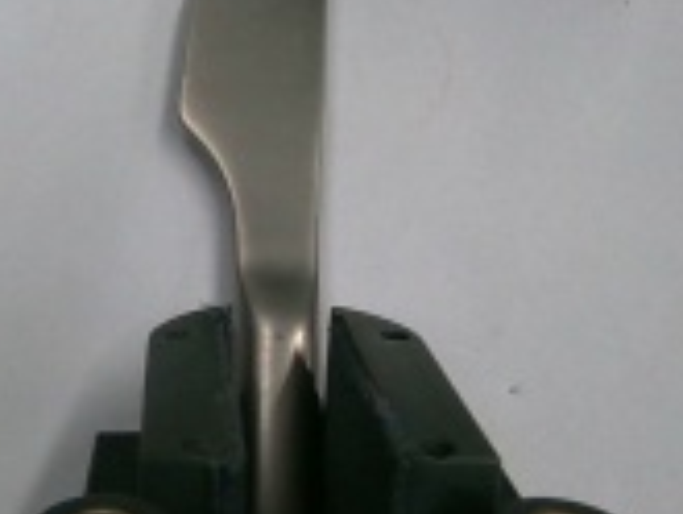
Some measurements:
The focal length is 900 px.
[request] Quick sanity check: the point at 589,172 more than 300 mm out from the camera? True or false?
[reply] false
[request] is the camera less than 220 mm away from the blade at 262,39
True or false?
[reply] true
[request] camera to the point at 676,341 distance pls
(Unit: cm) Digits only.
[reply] 13.1
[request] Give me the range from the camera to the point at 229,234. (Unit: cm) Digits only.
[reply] 11.4
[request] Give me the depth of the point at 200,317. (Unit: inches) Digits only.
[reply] 3.8
